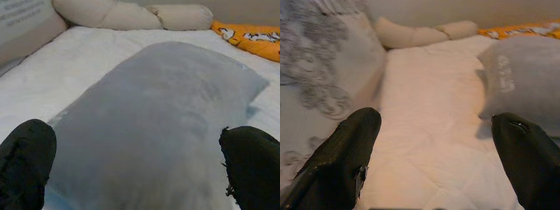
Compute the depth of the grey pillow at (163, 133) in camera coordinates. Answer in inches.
It's 9.1 in away.
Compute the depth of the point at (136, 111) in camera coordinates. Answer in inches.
It's 9.9 in away.
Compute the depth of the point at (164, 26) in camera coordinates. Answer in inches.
It's 46.2 in away.
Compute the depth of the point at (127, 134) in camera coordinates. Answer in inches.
It's 9.1 in away.
